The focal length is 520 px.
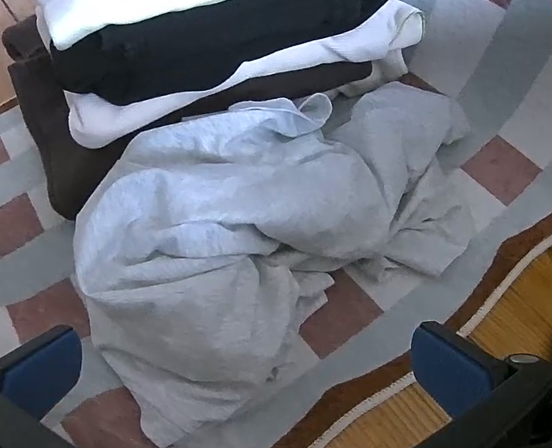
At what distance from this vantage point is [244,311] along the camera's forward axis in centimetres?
33.5

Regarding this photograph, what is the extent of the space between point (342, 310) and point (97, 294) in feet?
0.64

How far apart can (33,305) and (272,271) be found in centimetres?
23.7

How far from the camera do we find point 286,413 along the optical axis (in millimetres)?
375

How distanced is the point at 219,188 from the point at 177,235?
4.4cm

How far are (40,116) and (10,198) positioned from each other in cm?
9.7

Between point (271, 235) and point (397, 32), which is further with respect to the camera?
point (397, 32)

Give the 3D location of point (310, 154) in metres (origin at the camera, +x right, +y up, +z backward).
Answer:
(0.027, 0.053, -0.400)

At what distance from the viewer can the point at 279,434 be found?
0.37 m

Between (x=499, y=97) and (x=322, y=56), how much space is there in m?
0.18

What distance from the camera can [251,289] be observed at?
340 mm

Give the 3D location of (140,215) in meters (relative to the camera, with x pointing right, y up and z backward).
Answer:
(-0.090, 0.005, -0.341)

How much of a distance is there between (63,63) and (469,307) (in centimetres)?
38.1

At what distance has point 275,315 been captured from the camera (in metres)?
0.34

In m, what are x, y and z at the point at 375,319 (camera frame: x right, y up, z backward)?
(0.080, -0.077, -0.415)

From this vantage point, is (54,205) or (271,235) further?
(54,205)

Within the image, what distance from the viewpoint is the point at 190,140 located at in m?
0.40

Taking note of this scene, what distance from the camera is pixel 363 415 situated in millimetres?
372

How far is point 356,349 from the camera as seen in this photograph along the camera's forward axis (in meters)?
0.40

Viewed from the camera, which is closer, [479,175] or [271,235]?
[271,235]

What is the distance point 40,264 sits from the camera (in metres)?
0.47
